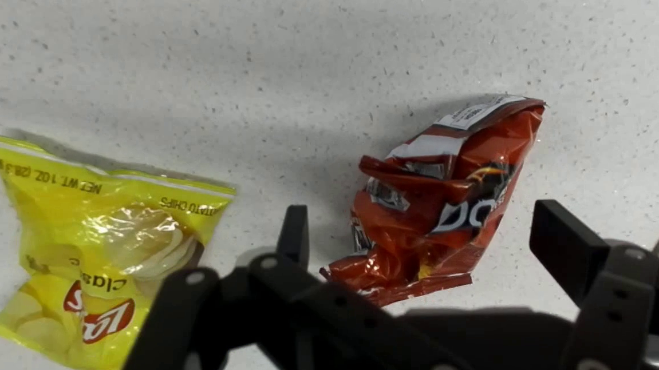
<question>Estimate the distance from the camera to pixel (436, 223).</question>
<answer>21 centimeters</answer>
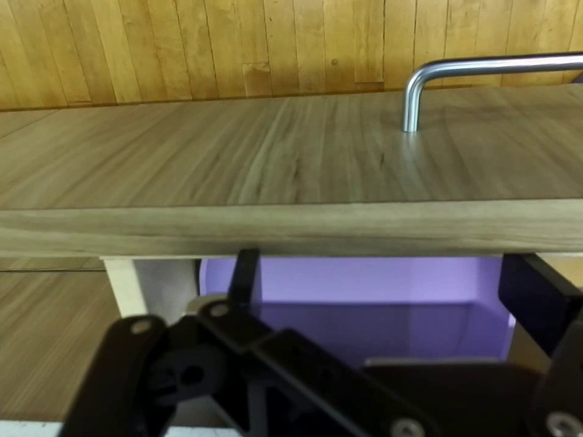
<question>Estimate the distance from the camera to pixel (10, 38).</question>
<answer>90 centimeters</answer>
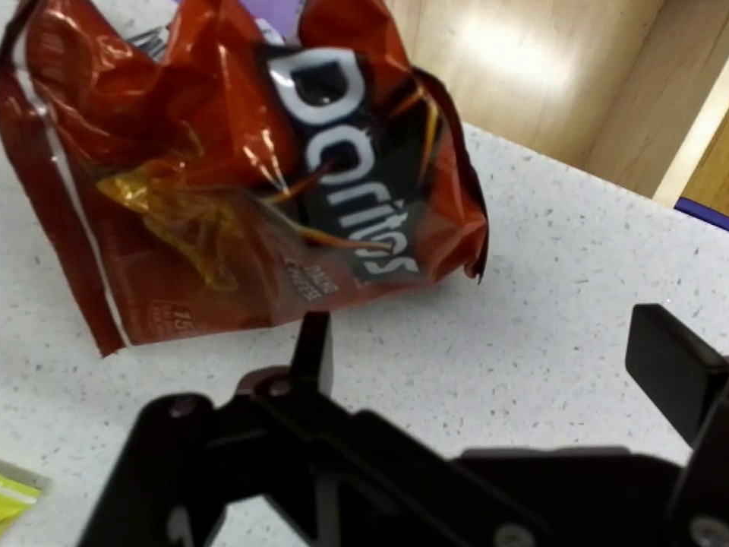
<question>Estimate the distance from the camera to pixel (672, 485).</question>
<answer>8 centimeters</answer>
